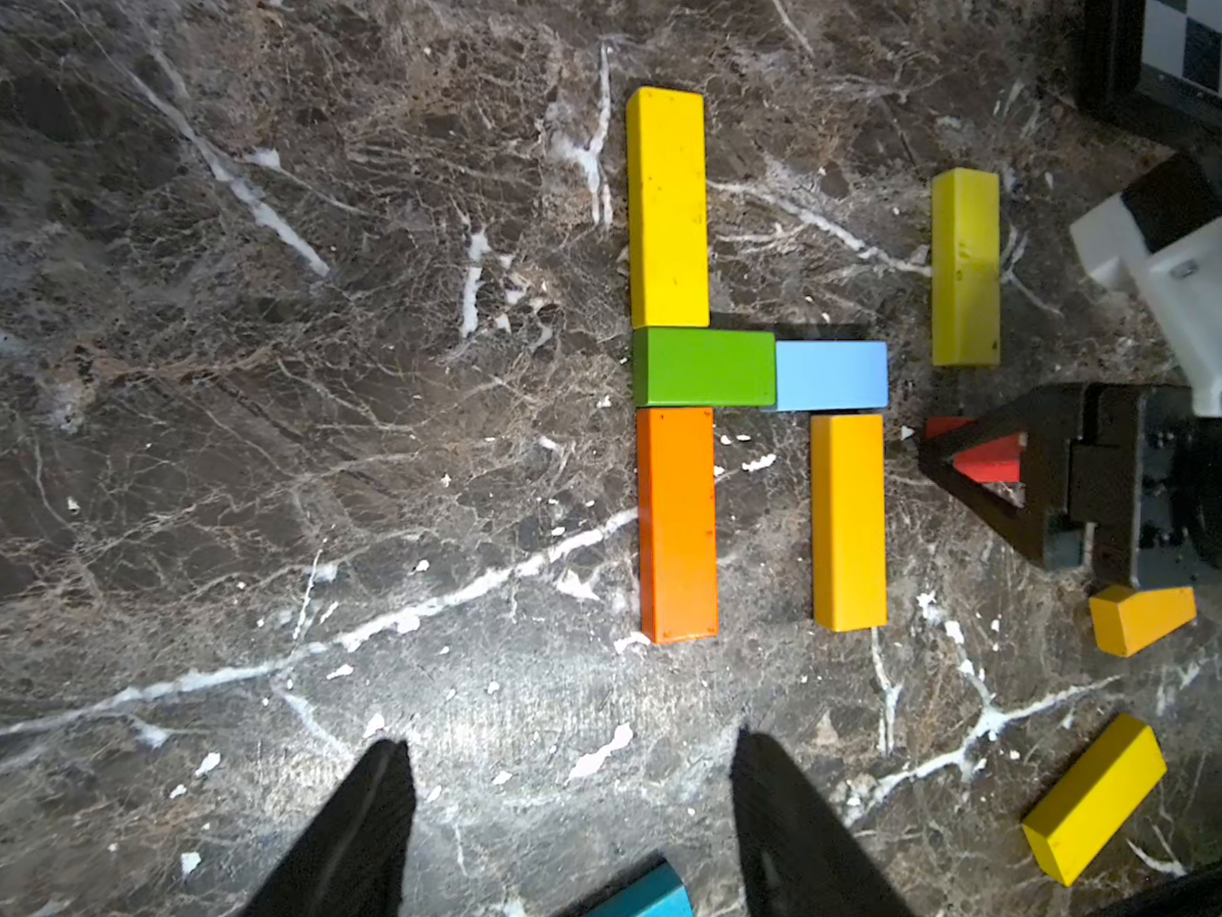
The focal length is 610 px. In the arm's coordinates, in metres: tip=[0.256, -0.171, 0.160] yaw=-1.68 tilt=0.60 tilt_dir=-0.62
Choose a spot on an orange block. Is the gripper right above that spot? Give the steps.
Orange block: at (678, 493)
Spot straight below the gripper: (442, 574)
Error right in the image: about 0.092 m
Error up in the image: about 0.027 m
Image right, in the arm's axes = (cos(yaw), sin(yaw)) = (cos(-1.68), sin(-1.68)) = (-0.109, -0.994)
Image up, in the arm's axes = (-sin(yaw), cos(yaw)) = (0.994, -0.109)
Move = error right * image right + error up * image up = 0.092 * (-0.109, -0.994) + 0.027 * (0.994, -0.109) = (0.017, -0.094) m
New position = tip + move = (0.256, -0.171) + (0.017, -0.094) = (0.273, -0.265) m
Distance to move = sqrt(0.017^2 + (-0.094)^2) = 0.096 m
Lined up (within 0.02 m)? 0.096 >= 0.02, so no
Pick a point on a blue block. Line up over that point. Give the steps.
Blue block: at (829, 372)
Spot straight below the gripper: (442, 574)
Error right in the image: about 0.166 m
Error up in the image: about 0.077 m
Image right, in the arm's axes = (cos(yaw), sin(yaw)) = (cos(-1.68), sin(-1.68)) = (-0.109, -0.994)
Image up, in the arm's axes = (-sin(yaw), cos(yaw)) = (0.994, -0.109)
Move = error right * image right + error up * image up = 0.166 * (-0.109, -0.994) + 0.077 * (0.994, -0.109) = (0.058, -0.173) m
New position = tip + move = (0.256, -0.171) + (0.058, -0.173) = (0.314, -0.344) m
Distance to move = sqrt(0.058^2 + (-0.173)^2) = 0.182 m
Lined up to begin with (within 0.02 m)? 0.182 >= 0.02, so no
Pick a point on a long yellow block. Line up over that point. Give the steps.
Long yellow block: at (1115, 774)
Spot straight below the gripper: (442, 574)
Error right in the image: about 0.351 m
Error up in the image: about -0.117 m
Image right, in the arm's axes = (cos(yaw), sin(yaw)) = (cos(-1.68), sin(-1.68)) = (-0.109, -0.994)
Image up, in the arm's axes = (-sin(yaw), cos(yaw)) = (0.994, -0.109)
Move = error right * image right + error up * image up = 0.351 * (-0.109, -0.994) + (-0.117) * (0.994, -0.109) = (-0.155, -0.336) m
New position = tip + move = (0.256, -0.171) + (-0.155, -0.336) = (0.101, -0.507) m
Distance to move = sqrt((-0.155)^2 + (-0.336)^2) = 0.370 m
Lined up to begin with (within 0.02 m)? 0.370 >= 0.02, so no
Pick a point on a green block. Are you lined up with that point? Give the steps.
Green block: at (696, 368)
Spot straight below the gripper: (442, 574)
Error right in the image: about 0.099 m
Error up in the image: about 0.075 m
Image right, in the arm's axes = (cos(yaw), sin(yaw)) = (cos(-1.68), sin(-1.68)) = (-0.109, -0.994)
Image up, in the arm's axes = (-sin(yaw), cos(yaw)) = (0.994, -0.109)
Move = error right * image right + error up * image up = 0.099 * (-0.109, -0.994) + 0.075 * (0.994, -0.109) = (0.064, -0.107) m
New position = tip + move = (0.256, -0.171) + (0.064, -0.107) = (0.320, -0.278) m
Distance to move = sqrt(0.064^2 + (-0.107)^2) = 0.125 m
Lined up (within 0.02 m)? 0.125 >= 0.02, so no
